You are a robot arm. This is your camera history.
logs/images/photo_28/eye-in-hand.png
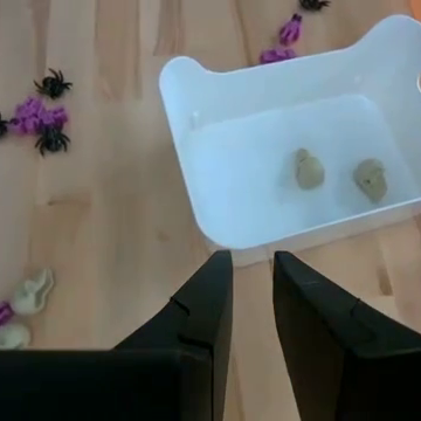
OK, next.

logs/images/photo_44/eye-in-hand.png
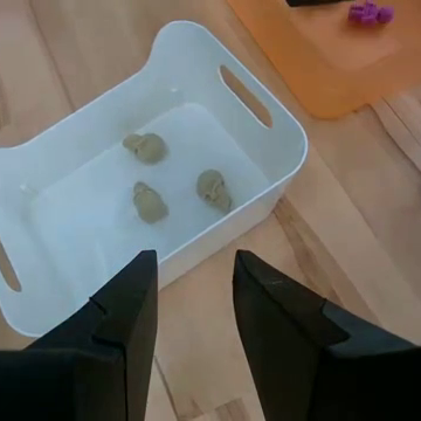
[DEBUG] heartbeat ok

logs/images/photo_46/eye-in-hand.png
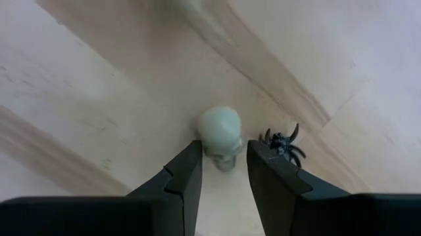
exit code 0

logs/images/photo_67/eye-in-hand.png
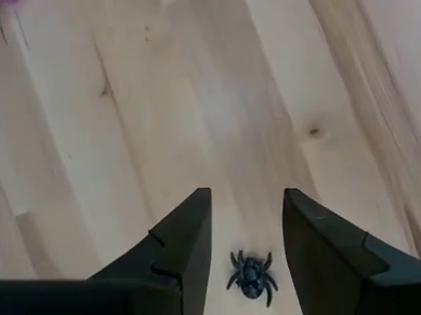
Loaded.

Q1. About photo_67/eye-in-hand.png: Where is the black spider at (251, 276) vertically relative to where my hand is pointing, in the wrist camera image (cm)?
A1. down 8cm

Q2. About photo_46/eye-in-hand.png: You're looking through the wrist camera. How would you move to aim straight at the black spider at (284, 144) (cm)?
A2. right 3cm; up 0cm

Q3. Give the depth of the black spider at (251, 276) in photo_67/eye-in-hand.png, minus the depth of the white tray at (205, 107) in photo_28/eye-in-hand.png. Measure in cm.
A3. -11cm

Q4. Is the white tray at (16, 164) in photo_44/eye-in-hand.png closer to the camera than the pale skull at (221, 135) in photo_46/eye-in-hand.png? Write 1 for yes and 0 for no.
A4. 0

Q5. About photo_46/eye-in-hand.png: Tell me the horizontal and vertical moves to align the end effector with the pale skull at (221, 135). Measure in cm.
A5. left 0cm; up 1cm

